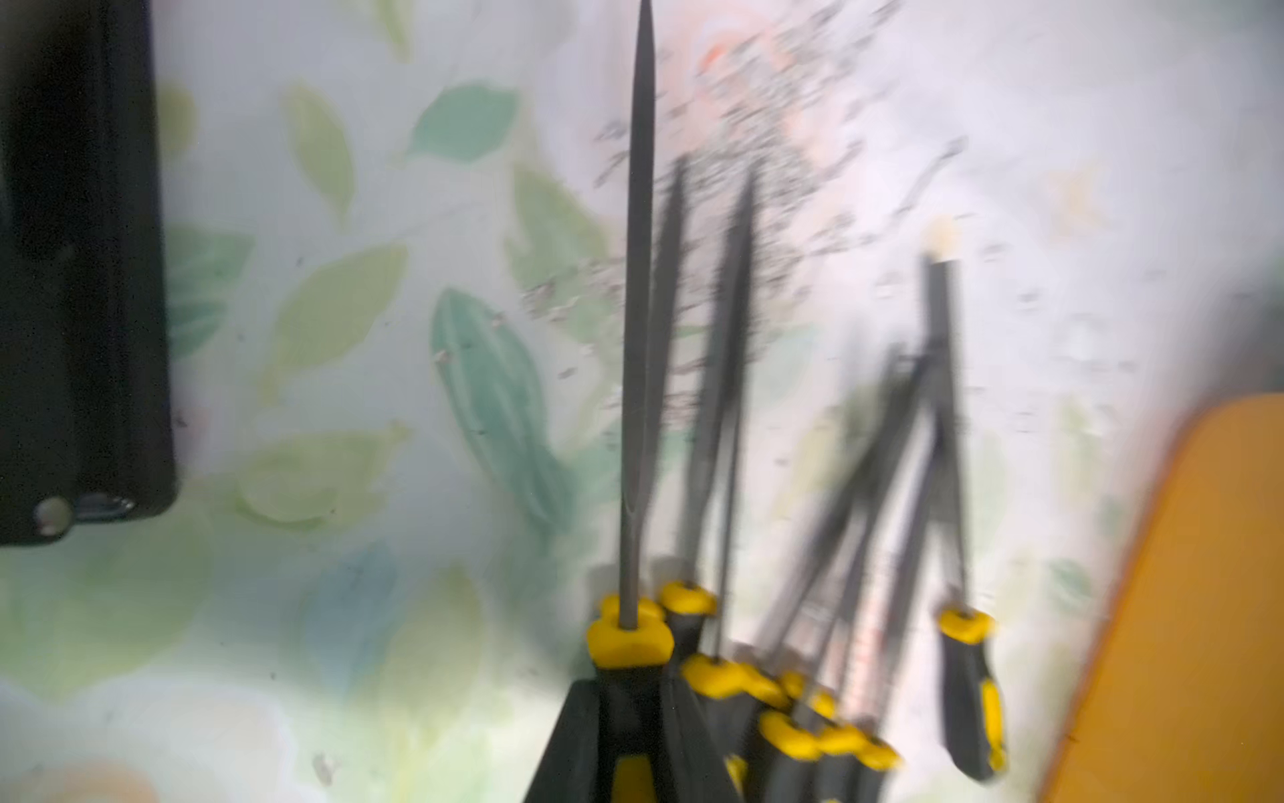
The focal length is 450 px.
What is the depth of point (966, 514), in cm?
16.3
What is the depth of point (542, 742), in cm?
12.8
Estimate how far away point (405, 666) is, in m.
0.115
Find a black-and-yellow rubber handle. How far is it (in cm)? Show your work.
Pixel: (970, 704)
Opposite edges: (943, 697), (998, 691)
Size in pixels = sqrt((998 - 943)^2 + (697 - 691)^2) = 55 px
True size: about 2.0 cm
Distance = focal length * true size / size in pixels = 450 * 2.0 / 55 = 16.4 cm
